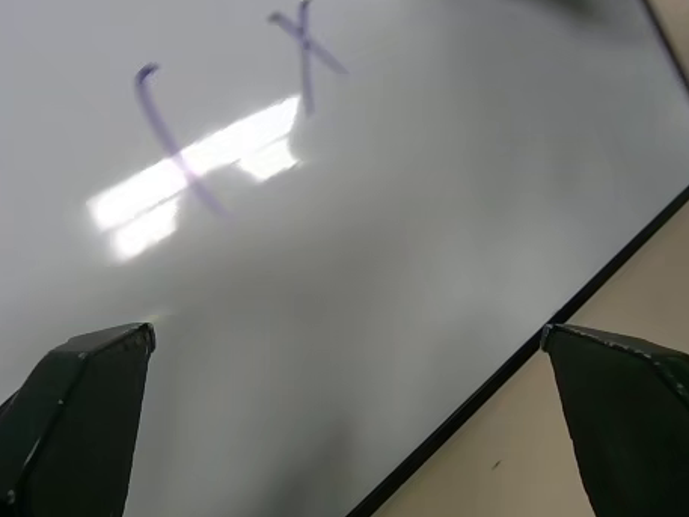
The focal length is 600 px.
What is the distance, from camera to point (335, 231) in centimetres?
17.8

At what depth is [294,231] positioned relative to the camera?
17.3cm

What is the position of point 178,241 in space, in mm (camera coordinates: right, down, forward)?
(-44, -4, 156)

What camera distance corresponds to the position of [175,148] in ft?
0.53

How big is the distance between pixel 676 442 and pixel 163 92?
144mm

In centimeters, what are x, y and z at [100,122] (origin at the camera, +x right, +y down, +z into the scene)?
(-6.3, -3.5, 15.2)

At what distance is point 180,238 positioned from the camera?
0.16 m

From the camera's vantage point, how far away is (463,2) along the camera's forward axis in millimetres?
223

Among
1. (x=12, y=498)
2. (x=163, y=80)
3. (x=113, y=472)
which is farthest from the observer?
(x=163, y=80)

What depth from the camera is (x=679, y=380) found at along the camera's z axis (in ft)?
0.24

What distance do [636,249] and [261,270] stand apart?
15.6cm

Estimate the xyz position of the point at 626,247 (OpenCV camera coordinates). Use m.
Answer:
(0.108, -0.004, 0.236)

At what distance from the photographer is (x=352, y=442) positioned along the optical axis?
6.29 inches

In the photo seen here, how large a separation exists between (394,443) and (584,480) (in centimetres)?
7.9

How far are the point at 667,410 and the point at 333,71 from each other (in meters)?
0.15

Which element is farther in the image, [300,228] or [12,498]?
[300,228]

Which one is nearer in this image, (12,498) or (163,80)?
(12,498)

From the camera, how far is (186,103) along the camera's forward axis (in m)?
0.17

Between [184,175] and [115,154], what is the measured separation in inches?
0.74

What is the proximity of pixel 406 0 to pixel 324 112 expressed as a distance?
0.184ft

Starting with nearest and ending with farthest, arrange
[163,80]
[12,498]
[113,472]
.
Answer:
[12,498], [113,472], [163,80]

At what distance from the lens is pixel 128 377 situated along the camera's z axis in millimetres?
88

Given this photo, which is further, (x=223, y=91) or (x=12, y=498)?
(x=223, y=91)
